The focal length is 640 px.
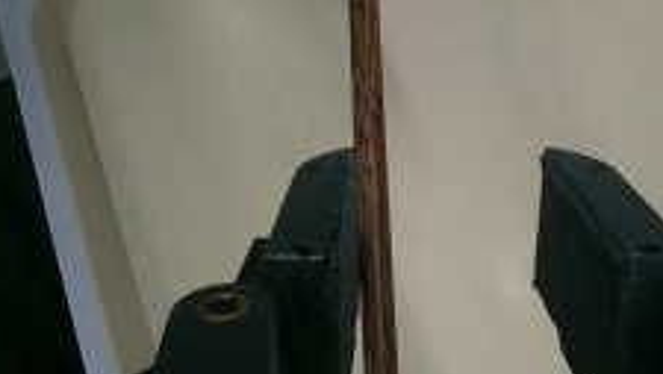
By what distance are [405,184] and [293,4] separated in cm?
9.1

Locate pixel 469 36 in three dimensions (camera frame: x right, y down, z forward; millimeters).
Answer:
(54, -58, 242)

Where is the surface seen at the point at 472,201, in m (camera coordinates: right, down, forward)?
(0.049, 0.005, 0.219)

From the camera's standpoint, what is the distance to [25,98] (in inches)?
10.10

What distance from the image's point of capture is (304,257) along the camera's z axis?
2.95 inches

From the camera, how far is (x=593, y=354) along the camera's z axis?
0.079 metres

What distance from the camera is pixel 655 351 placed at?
7.2 cm

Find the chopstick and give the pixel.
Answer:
(363, 30)

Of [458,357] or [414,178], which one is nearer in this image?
[458,357]

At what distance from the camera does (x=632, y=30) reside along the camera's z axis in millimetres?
232

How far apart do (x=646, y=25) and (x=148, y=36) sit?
7.70 inches

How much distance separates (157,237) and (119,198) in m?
0.022

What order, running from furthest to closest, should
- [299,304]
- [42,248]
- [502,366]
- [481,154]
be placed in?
[42,248] → [481,154] → [502,366] → [299,304]

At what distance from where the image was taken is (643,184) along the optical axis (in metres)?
0.211

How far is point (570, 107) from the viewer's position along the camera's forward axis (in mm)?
226

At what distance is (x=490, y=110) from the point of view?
230 millimetres

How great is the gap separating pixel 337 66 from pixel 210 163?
0.197 ft

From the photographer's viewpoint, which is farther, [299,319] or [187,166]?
[187,166]
